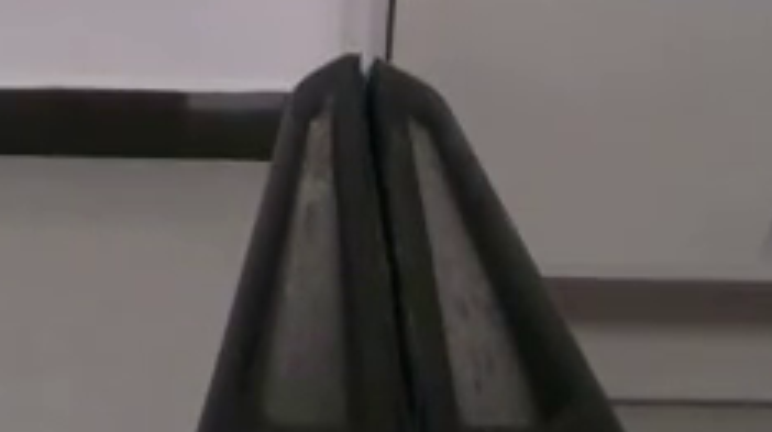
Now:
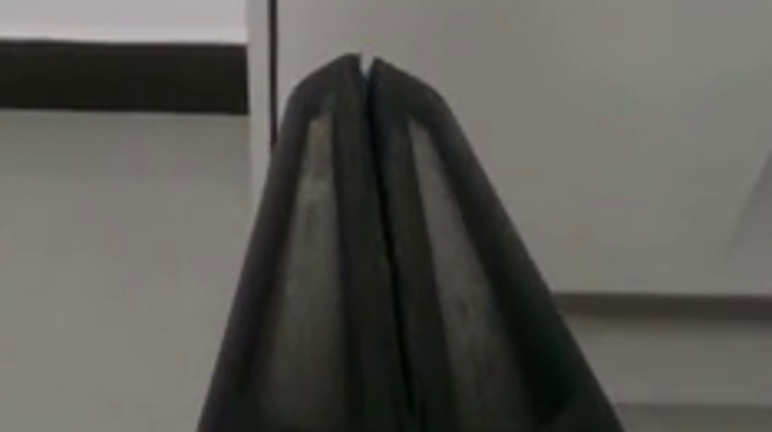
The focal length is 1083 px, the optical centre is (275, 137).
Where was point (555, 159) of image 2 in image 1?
[624, 151]
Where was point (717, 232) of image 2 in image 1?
[762, 222]
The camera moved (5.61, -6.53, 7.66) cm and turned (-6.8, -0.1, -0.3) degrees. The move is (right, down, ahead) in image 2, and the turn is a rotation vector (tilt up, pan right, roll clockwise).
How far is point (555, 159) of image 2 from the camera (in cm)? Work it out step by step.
Same point in image 1: (624, 151)
Lens distortion: small
With the camera's turn undone = (624, 151) rotated by (6.8, 0.1, 0.3) degrees = (628, 24)
Parallax in y = 24 - 159 = -135 px
Pixels from centre = 24 - 137 = -113 px
Depth = (focal length * move down - pixels from centre * move ahead) / parallax = (1083 * (-6.53) - (-113) * 7.66) / (-135) = (-7071.99 - (-865.58)) / (-135) = -6206.41 / (-135) = 46.0 cm
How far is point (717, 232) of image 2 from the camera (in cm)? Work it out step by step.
Same point in image 1: (762, 222)
Lens distortion: small
With the camera's turn undone = (762, 222) rotated by (6.8, 0.1, 0.3) degrees = (763, 96)
Parallax in y = 96 - 232 = -136 px
Pixels from centre = 96 - 137 = -41 px
Depth = (focal length * move down - pixels from centre * move ahead) / parallax = (1083 * (-6.53) - (-41) * 7.66) / (-136) = (-7071.99 - (-314.06)) / (-136) = -6757.93 / (-136) = 49.7 cm
